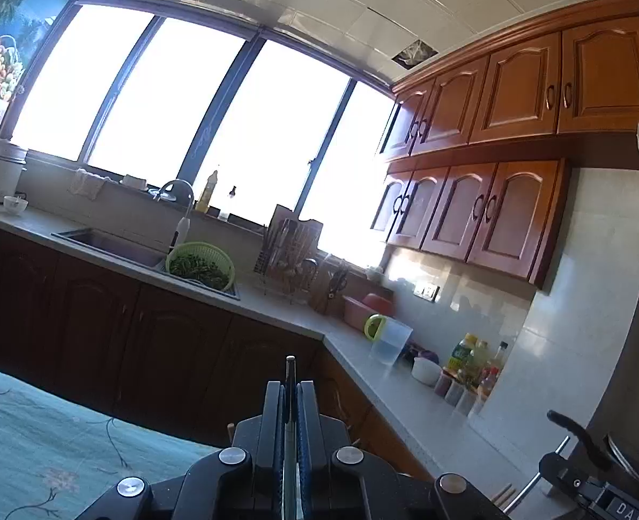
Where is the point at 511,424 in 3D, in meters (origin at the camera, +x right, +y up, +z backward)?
(0.554, -0.430, -0.754)

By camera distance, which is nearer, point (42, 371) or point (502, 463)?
point (502, 463)

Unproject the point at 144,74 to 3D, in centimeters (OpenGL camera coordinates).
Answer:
(-98.1, 114.7, -159.0)

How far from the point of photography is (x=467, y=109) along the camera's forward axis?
1255mm

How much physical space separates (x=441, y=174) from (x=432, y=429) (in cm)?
118.1

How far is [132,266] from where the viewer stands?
1054 millimetres

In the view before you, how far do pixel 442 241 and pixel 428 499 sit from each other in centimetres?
141.2

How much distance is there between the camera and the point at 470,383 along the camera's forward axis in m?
1.003

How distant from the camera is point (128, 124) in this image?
5.289 feet

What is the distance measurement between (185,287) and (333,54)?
1686 mm

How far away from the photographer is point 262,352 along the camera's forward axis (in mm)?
1208

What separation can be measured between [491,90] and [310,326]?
1.228 metres

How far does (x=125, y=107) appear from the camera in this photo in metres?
1.587

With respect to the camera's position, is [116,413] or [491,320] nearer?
[116,413]

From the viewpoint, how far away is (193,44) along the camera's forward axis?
1654 mm

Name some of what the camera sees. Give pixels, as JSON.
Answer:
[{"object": "slim metal fork", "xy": [289, 481]}]

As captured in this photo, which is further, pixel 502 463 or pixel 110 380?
pixel 110 380

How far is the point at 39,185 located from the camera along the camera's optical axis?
4.399ft
